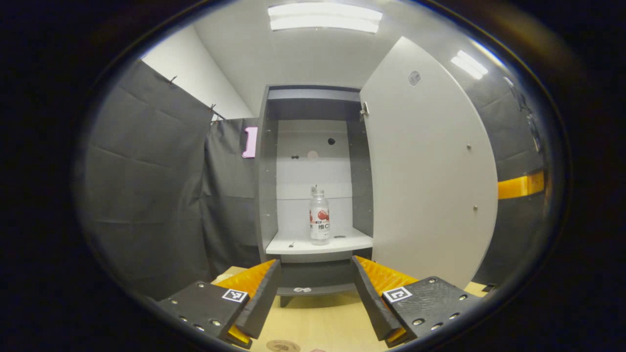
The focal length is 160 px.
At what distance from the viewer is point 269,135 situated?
56.9cm

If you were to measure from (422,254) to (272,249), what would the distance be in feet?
1.389

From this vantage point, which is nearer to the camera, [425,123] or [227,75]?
[425,123]

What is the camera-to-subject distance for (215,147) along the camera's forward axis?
118.7 cm

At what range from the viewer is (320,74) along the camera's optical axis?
6.840 feet

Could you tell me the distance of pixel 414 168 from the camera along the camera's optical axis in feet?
0.920

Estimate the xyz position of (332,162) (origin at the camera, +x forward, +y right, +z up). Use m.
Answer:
(0.789, 0.100, 0.097)

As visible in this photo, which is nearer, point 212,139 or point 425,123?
point 425,123

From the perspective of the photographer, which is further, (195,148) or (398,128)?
(195,148)

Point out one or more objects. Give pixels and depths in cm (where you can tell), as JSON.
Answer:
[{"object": "door", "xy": [430, 171], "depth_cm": 23.3}, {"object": "clear bottle", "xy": [319, 215]}, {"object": "round brown coaster", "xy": [279, 346]}, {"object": "grey cabinet", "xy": [268, 195]}]

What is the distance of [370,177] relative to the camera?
0.519m

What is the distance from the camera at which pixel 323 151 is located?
79.4 centimetres

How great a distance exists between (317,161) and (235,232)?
0.891 m

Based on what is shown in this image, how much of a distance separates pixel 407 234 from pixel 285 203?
0.575m

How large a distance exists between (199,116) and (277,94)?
1.027 m

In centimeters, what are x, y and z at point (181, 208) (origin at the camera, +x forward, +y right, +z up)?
(77.0, -90.3, -22.8)

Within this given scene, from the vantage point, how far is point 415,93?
228 millimetres

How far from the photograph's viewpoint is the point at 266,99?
0.481 metres
